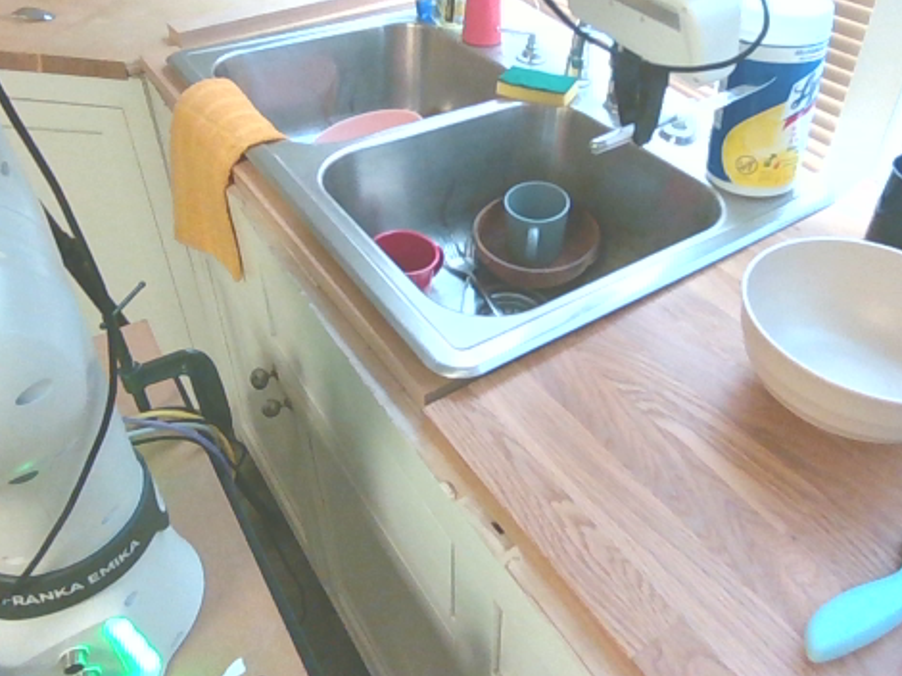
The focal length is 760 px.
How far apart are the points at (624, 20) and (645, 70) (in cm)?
4.7
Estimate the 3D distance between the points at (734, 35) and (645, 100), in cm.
11.6
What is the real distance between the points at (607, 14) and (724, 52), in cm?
13.0
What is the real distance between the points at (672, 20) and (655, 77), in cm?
7.8
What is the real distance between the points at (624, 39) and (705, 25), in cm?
10.6
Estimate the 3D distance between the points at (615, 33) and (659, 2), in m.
0.07
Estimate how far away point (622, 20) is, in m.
0.66
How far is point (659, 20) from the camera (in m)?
0.61
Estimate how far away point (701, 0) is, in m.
0.56
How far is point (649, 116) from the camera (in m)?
0.70
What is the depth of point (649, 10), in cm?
62.1
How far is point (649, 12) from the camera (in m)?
0.62
